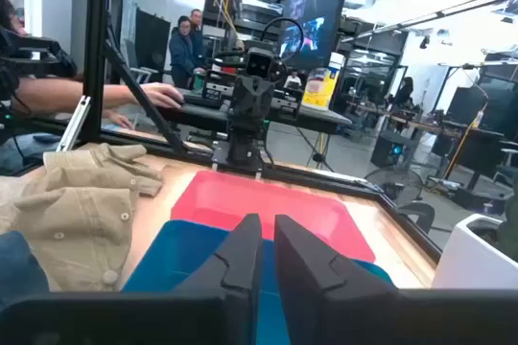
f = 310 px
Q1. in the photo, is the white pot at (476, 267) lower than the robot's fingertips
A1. yes

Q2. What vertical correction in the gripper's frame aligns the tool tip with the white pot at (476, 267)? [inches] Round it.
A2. 5 inches down

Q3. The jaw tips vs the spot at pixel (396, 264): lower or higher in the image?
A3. higher

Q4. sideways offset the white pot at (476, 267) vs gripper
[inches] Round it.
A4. 9 inches to the right

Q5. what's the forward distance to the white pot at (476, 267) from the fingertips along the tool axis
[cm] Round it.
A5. 16 centimetres

